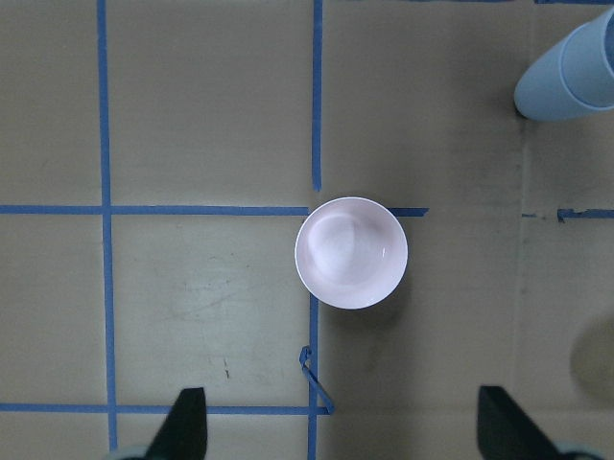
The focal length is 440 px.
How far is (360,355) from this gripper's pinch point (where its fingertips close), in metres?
0.382

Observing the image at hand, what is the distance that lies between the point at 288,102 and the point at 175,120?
13.0 cm

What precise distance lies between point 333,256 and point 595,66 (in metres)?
0.305

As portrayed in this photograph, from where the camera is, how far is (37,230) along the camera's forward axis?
513mm

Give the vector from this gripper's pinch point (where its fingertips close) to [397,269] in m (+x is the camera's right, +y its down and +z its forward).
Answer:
(0.082, -0.015, 0.320)

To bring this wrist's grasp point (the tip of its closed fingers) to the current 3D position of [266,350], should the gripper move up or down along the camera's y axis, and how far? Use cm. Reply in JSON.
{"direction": "down", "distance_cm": 8.6}

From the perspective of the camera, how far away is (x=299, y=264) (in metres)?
0.482

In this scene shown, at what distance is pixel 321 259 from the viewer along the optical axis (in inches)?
20.24

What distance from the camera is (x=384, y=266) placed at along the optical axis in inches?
19.78

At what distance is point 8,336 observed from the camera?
0.524 meters

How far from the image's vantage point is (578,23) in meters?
0.495

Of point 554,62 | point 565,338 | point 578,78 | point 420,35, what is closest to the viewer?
point 578,78

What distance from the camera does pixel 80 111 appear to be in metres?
0.501

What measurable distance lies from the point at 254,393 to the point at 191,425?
430mm

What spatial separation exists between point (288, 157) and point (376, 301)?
0.620ft

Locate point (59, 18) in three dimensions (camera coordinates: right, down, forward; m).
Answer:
(-0.280, -0.235, 0.492)

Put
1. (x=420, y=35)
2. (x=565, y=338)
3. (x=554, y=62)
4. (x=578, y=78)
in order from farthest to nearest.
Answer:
1. (x=565, y=338)
2. (x=420, y=35)
3. (x=554, y=62)
4. (x=578, y=78)

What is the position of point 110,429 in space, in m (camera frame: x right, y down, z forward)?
(-0.242, 0.243, 0.535)

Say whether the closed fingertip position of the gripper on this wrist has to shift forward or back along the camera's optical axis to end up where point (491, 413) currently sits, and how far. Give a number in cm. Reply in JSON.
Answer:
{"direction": "back", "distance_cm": 2.7}

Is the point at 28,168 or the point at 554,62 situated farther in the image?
the point at 28,168

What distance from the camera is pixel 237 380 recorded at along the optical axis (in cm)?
53.0

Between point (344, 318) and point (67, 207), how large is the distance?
34.6 centimetres

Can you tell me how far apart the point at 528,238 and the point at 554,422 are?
0.752ft

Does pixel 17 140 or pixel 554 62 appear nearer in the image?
pixel 554 62

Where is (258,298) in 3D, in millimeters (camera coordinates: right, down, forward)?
(-62, 82, 522)

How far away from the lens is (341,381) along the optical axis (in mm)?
531
